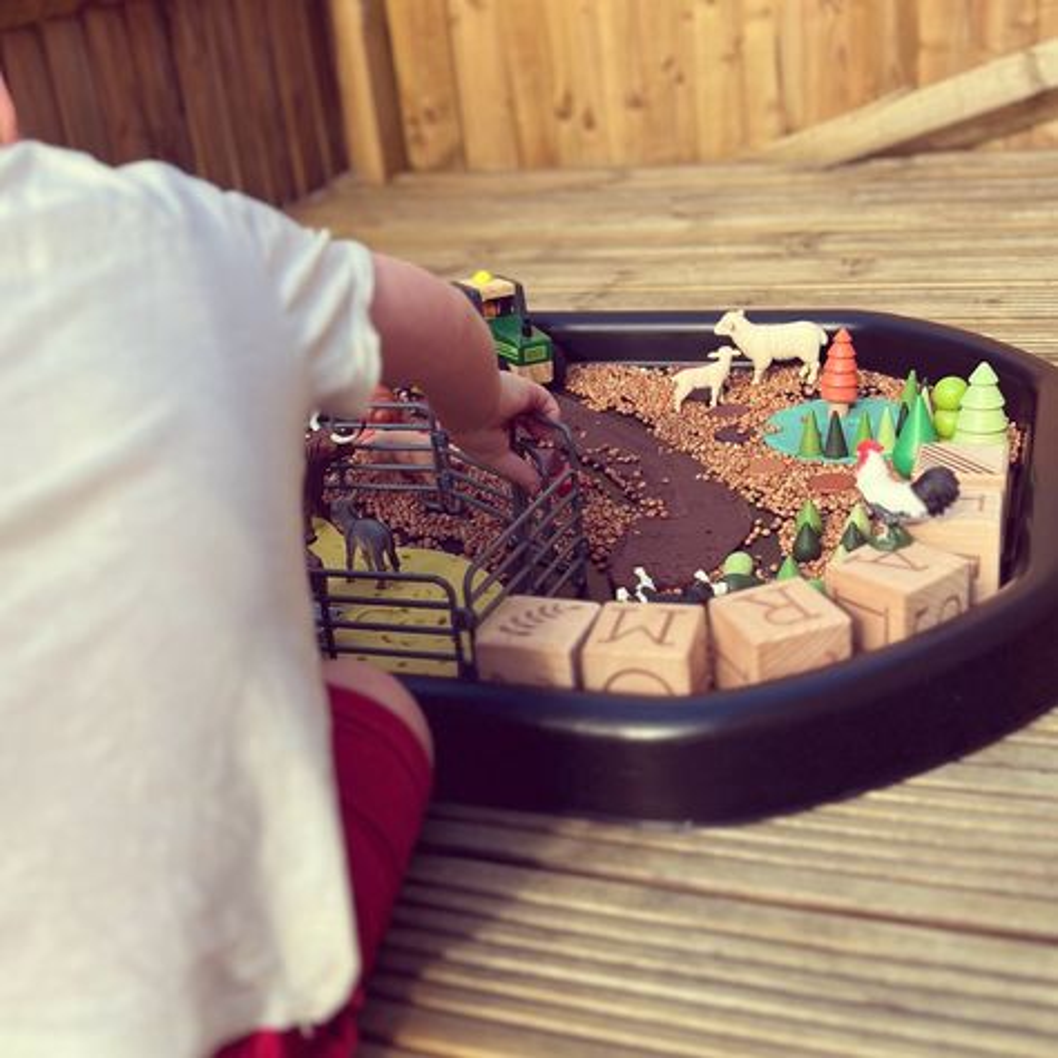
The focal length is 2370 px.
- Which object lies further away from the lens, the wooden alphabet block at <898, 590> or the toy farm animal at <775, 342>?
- the toy farm animal
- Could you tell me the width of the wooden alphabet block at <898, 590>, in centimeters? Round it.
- roughly 5 centimeters
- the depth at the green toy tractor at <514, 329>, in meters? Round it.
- roughly 1.87 meters
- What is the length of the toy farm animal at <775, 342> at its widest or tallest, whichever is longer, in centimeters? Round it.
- roughly 8 centimeters
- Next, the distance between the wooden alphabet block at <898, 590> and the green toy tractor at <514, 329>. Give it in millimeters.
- roughly 593 millimeters
